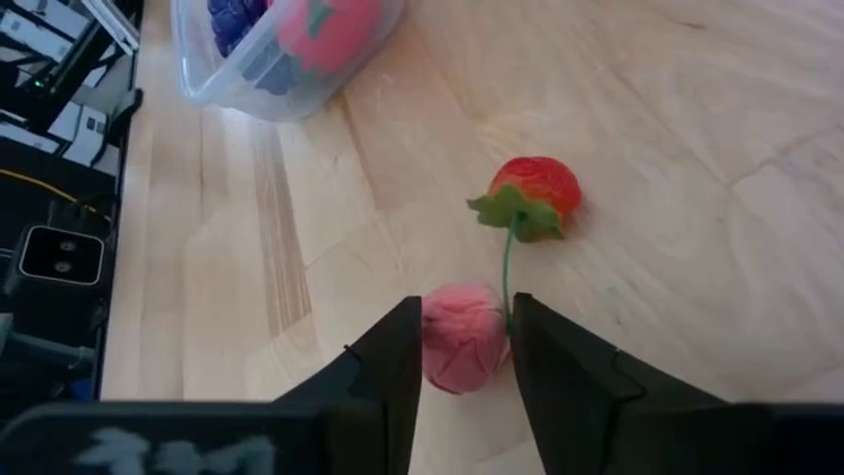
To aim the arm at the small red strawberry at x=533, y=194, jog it 0.7 inches to the right and 1.0 inches up.
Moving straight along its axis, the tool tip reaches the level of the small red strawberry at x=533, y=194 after 0.7 inches.
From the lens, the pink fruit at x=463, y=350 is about 4.1 inches away.
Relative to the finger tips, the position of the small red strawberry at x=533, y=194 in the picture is higher.
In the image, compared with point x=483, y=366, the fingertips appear higher.
